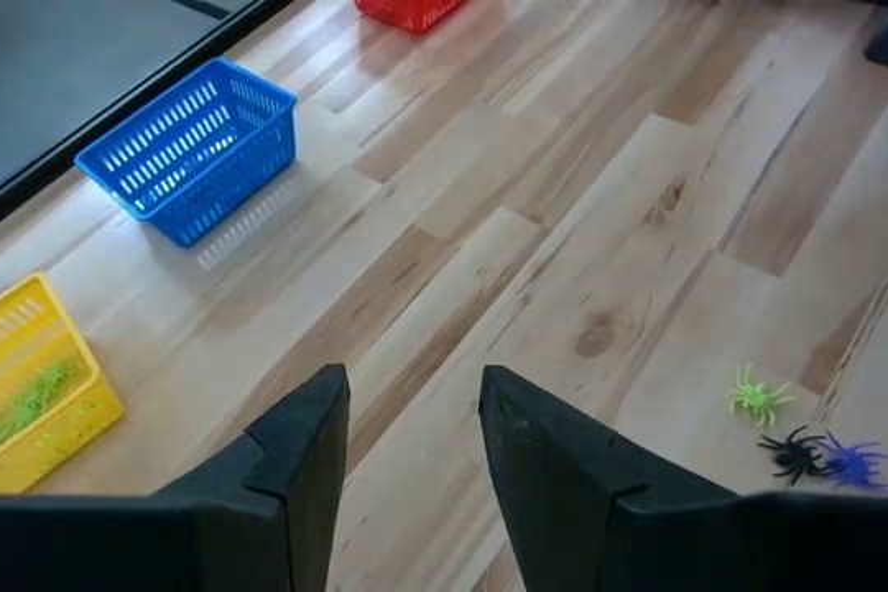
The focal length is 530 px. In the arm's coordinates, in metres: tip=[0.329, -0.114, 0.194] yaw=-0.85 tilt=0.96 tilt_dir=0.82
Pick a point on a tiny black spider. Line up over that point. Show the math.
Tiny black spider: at (798, 459)
Spot straight below the gripper: (449, 558)
Gap right in the image ≈ 0.182 m
Gap up in the image ≈ 0.042 m
Image right, in the arm's axes = (cos(yaw), sin(yaw)) = (cos(-0.85), sin(-0.85)) = (0.660, -0.751)
Image up, in the arm's axes = (-sin(yaw), cos(yaw)) = (0.751, 0.660)
Move = gap right * image right + gap up * image up = 0.182 * (0.660, -0.751) + 0.042 * (0.751, 0.660) = (0.152, -0.109) m
Goal = tip + move = (0.329, -0.114) + (0.152, -0.109) = (0.481, -0.223) m
Distance to move = sqrt(0.152^2 + (-0.109)^2) = 0.187 m
Lined up before the move (within 0.02 m)? 0.187 >= 0.02, so no
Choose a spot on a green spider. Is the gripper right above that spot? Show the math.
Green spider: at (753, 397)
Spot straight below the gripper: (449, 558)
Gap right in the image ≈ 0.173 m
Gap up in the image ≈ 0.076 m
Image right, in the arm's axes = (cos(yaw), sin(yaw)) = (cos(-0.85), sin(-0.85)) = (0.660, -0.751)
Image up, in the arm's axes = (-sin(yaw), cos(yaw)) = (0.751, 0.660)
Move = gap right * image right + gap up * image up = 0.173 * (0.660, -0.751) + 0.076 * (0.751, 0.660) = (0.171, -0.080) m
Goal = tip + move = (0.329, -0.114) + (0.171, -0.080) = (0.500, -0.194) m
Distance to move = sqrt(0.171^2 + (-0.080)^2) = 0.189 m
Lined up (within 0.02 m)? 0.189 >= 0.02, so no
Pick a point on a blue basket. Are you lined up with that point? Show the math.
Blue basket: at (183, 161)
Spot straight below the gripper: (449, 558)
Gap right in the image ≈ -0.213 m
Gap up in the image ≈ 0.328 m
Image right, in the arm's axes = (cos(yaw), sin(yaw)) = (cos(-0.85), sin(-0.85)) = (0.660, -0.751)
Image up, in the arm's axes = (-sin(yaw), cos(yaw)) = (0.751, 0.660)
Move = gap right * image right + gap up * image up = -0.213 * (0.660, -0.751) + 0.328 * (0.751, 0.660) = (0.106, 0.376) m
Goal = tip + move = (0.329, -0.114) + (0.106, 0.376) = (0.435, 0.262) m
Distance to move = sqrt(0.106^2 + 0.376^2) = 0.391 m
Lined up (within 0.02 m)? 0.391 >= 0.02, so no
